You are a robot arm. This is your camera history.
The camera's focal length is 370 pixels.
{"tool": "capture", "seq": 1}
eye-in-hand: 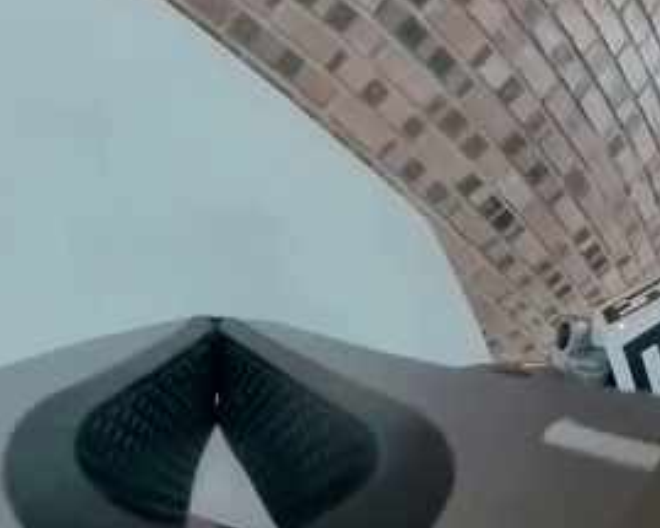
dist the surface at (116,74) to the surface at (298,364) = 28.8 centimetres
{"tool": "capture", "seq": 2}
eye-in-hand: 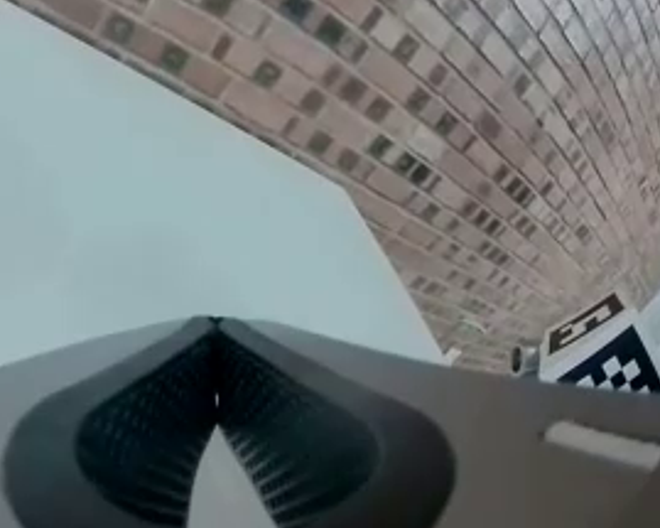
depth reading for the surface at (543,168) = 99.3 centimetres
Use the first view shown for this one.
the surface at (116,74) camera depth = 24.4 centimetres
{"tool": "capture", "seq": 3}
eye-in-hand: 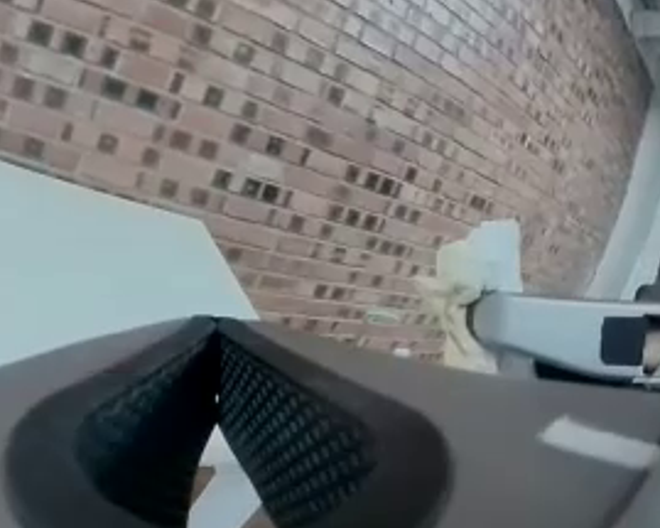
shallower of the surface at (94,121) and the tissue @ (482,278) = the tissue @ (482,278)
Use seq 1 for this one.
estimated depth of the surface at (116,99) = 22.9 centimetres
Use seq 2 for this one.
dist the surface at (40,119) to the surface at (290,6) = 42.6 centimetres
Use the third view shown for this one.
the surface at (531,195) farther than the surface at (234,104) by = 91.4 centimetres
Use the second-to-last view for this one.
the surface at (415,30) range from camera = 59.2 centimetres
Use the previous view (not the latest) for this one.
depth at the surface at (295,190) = 58.1 centimetres
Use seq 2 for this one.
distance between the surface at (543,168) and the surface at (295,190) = 76.9 centimetres
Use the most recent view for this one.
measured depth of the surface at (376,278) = 130.2 centimetres
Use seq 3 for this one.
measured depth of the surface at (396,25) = 90.9 centimetres
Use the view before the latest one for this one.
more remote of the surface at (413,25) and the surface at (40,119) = the surface at (413,25)
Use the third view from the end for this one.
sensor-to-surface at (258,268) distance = 26.4 centimetres
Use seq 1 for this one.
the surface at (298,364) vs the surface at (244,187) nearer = the surface at (298,364)
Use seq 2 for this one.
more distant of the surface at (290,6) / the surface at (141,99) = the surface at (290,6)
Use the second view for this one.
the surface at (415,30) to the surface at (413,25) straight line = 1.1 centimetres
